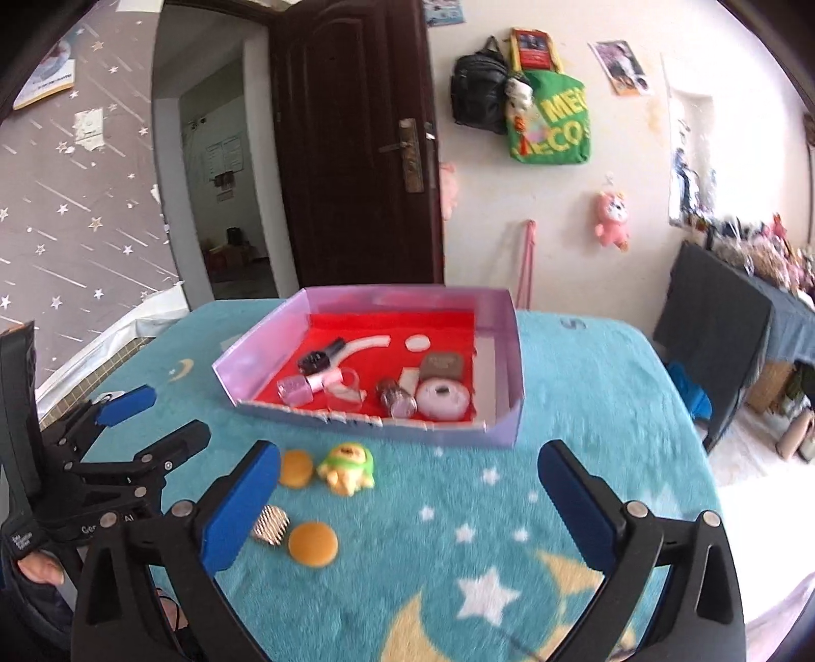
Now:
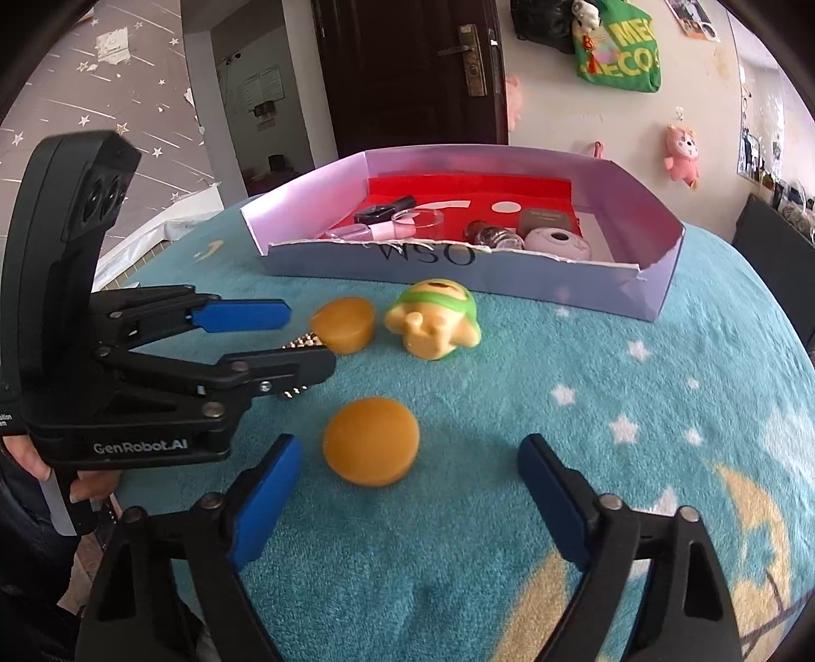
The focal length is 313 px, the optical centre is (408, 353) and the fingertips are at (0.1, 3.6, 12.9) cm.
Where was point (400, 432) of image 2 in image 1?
[327, 540]
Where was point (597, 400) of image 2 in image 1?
[449, 515]
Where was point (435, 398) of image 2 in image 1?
[349, 517]
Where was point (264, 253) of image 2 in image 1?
[234, 404]
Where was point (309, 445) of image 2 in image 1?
[281, 545]
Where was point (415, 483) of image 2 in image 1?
[338, 564]
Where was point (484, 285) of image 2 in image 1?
[384, 437]
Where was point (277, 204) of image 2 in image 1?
[240, 355]
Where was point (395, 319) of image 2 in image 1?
[323, 472]
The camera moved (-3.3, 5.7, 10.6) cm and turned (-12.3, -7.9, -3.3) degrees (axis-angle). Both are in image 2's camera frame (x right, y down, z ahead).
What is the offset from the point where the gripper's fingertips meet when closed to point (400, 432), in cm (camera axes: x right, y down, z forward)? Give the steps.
Same point in image 1: (327, 540)
Lens distortion: too large to triangulate
Depth by eye ≈ 11.3 cm
Right of the camera = (x - centre x) × depth / focal length = (400 - 408) × 11.3 / 313 = -0.3 cm
Down from the camera = (y - centre y) × depth / focal length = (432 - 353) × 11.3 / 313 = 2.9 cm
Offset = (right, down, depth) - fingertips = (-0.3, 2.9, 11.3) - (0.1, 3.6, 12.9) = (-0.4, -0.7, -1.6) cm
Between the fingers? maybe
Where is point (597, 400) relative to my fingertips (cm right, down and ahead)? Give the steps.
Same point in image 1: (449, 515)
Lens distortion: too large to triangulate
Depth by eye ≈ 12.7 cm
Right of the camera ≈ 8.9 cm
Down from the camera ≈ 2.2 cm
Offset = (right, down, depth) - fingertips = (8.9, 2.2, 12.7) - (0.1, 3.6, 12.9) = (8.8, -1.4, -0.2) cm
Between the fingers? no
